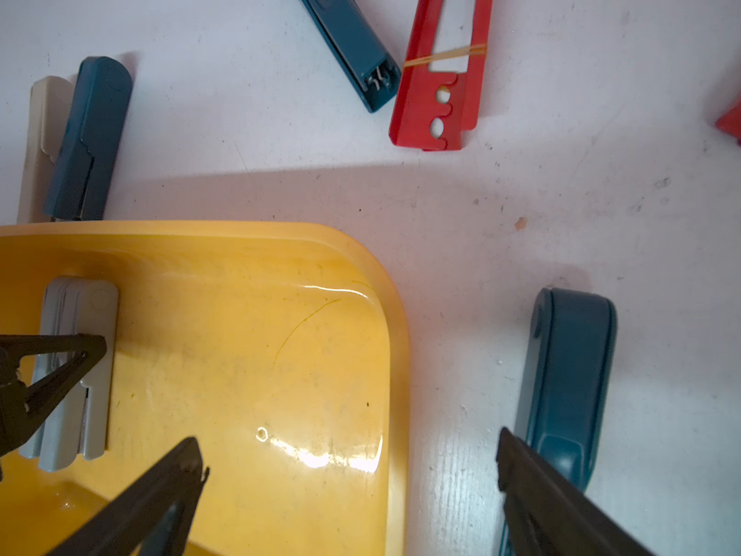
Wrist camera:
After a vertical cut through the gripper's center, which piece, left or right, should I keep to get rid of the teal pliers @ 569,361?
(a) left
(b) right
a
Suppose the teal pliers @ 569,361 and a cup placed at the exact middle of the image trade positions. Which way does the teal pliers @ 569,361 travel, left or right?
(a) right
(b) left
b
